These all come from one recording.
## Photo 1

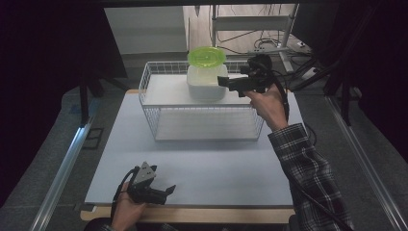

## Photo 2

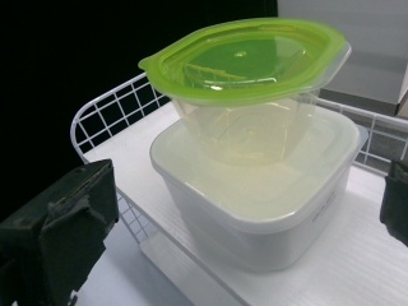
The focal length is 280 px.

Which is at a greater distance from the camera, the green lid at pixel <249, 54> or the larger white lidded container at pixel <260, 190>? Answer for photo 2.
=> The green lid is farther.
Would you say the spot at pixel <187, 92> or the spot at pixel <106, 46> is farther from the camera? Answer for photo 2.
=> The spot at pixel <106, 46> is the more distant one.
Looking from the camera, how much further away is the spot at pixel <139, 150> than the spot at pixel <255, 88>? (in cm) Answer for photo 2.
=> By about 19.4 cm.
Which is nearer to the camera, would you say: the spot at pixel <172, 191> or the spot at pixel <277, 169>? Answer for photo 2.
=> the spot at pixel <277, 169>
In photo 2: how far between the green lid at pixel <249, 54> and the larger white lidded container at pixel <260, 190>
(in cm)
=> My estimate is 9.6 cm.
